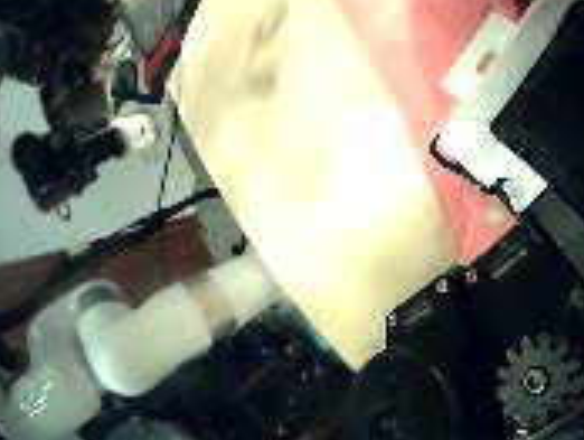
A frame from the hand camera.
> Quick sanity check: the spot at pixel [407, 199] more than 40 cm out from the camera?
no
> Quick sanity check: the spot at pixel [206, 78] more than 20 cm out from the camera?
yes
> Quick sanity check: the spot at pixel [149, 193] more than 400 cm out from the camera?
no
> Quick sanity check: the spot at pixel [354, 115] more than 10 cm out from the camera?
yes
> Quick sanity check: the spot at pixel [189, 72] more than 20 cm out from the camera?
yes
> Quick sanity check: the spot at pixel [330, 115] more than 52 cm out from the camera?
no
